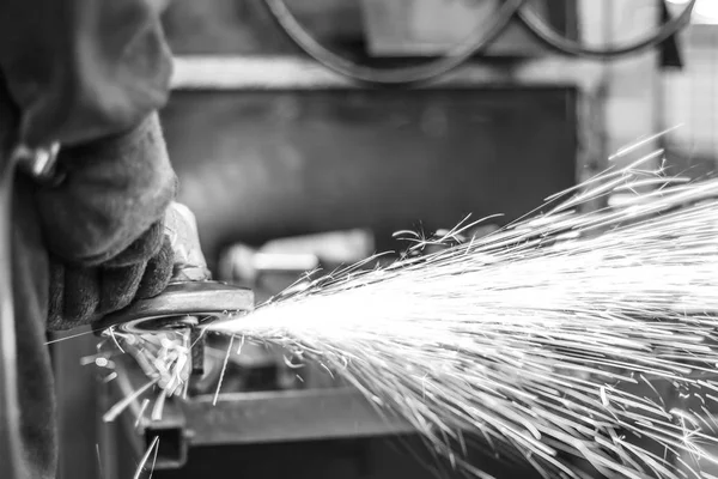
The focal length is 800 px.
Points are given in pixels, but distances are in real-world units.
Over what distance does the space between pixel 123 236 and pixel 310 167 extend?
1.75 m

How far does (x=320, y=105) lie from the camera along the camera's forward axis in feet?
8.27

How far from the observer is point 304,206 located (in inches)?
101

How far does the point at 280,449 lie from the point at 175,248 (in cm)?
100

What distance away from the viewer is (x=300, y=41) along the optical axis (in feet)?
7.57

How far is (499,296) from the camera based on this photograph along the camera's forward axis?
4.49ft

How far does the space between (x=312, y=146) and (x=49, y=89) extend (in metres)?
1.86

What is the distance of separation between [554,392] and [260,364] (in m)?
0.85

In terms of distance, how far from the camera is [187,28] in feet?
7.73

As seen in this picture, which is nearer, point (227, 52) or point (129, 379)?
point (129, 379)

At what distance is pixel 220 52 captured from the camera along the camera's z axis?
238 centimetres

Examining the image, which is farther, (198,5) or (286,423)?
(198,5)

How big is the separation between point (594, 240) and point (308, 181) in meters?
1.29

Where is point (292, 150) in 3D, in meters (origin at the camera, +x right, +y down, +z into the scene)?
(-0.21, -0.29, 2.54)

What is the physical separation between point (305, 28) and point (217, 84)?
12.6 inches

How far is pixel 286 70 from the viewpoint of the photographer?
240cm

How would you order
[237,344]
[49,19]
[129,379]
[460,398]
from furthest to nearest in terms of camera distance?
[237,344], [129,379], [460,398], [49,19]

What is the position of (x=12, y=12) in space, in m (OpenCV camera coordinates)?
(-0.31, -0.20, 0.72)

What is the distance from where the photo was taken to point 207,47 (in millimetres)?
2371

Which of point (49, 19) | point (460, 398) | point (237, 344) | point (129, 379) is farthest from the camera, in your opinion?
point (237, 344)

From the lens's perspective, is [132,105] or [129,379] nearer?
[132,105]

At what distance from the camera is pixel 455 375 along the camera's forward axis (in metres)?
1.36

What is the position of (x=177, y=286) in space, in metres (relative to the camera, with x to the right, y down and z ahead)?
(-0.23, 0.06, 1.00)
